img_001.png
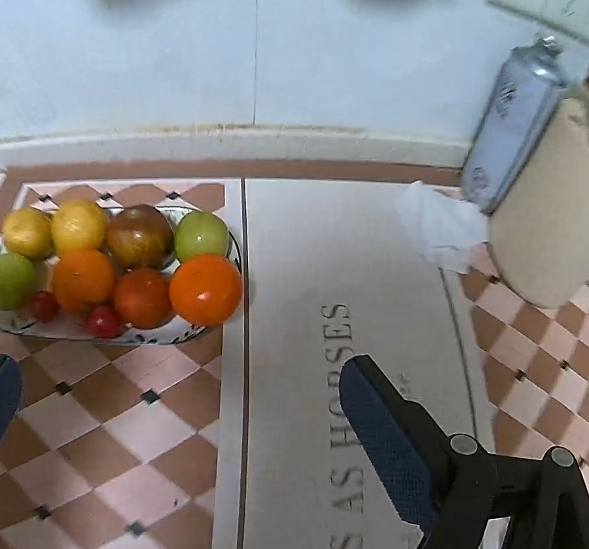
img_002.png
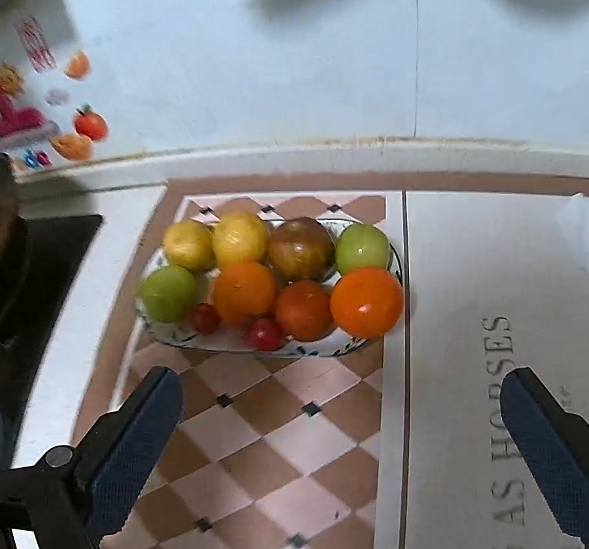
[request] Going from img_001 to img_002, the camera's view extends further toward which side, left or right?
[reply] Left
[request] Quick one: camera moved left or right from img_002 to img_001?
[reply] Right
